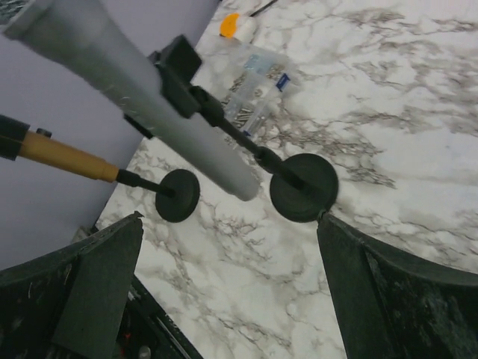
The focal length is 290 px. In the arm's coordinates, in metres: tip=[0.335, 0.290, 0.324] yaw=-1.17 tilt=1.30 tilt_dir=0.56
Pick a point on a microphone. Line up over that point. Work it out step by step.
Microphone: at (73, 33)
Going straight down, the gripper lands at: (352, 268)
Error right in the picture ≈ -0.037 m
Error up in the picture ≈ 0.077 m
Picture right, in the arm's axes = (cos(yaw), sin(yaw)) = (cos(-1.17), sin(-1.17)) = (0.390, -0.921)
Picture up, in the arm's axes = (-sin(yaw), cos(yaw)) = (0.921, 0.390)
Move = error right × picture right + error up × picture up = -0.037 × (0.390, -0.921) + 0.077 × (0.921, 0.390) = (0.056, 0.064) m
New position = tip + move = (0.335, 0.290) + (0.056, 0.064) = (0.391, 0.354) m
Distance to move = √(0.056² + 0.064²) = 0.085 m
Lined up before the move (within 0.02 m)? 0.085 ≥ 0.02, so no
